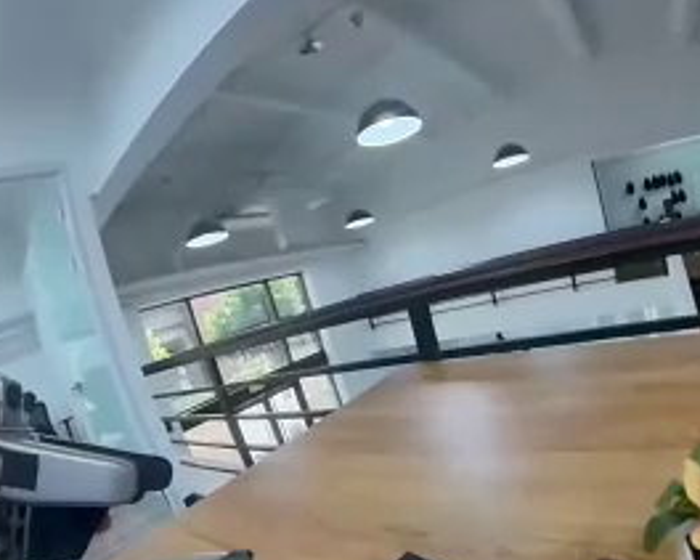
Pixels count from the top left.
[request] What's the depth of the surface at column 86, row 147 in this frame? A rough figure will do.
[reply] around 98 inches
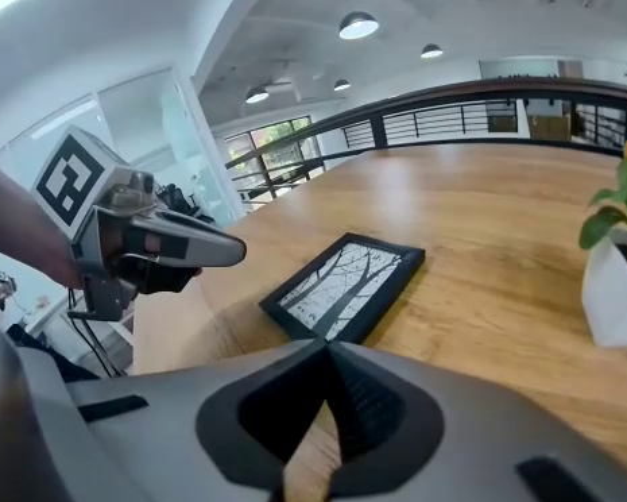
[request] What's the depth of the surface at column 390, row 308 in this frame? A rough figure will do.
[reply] around 7 inches
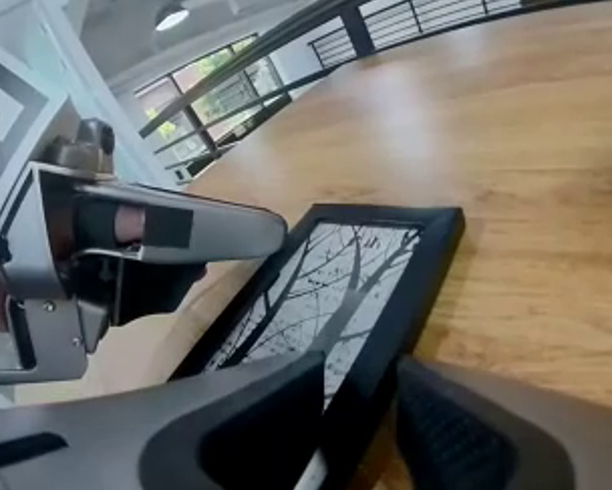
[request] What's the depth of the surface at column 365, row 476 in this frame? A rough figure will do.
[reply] around 4 inches
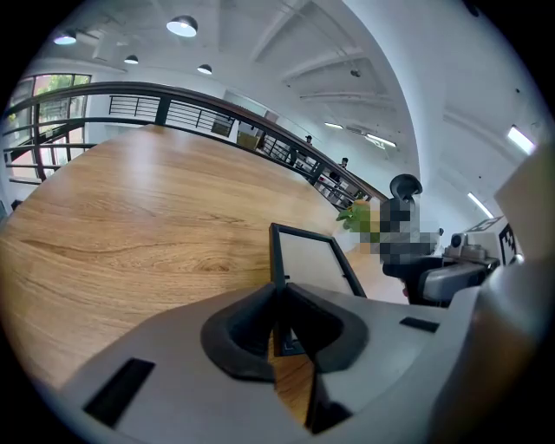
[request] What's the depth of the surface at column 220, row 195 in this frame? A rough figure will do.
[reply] around 10 inches
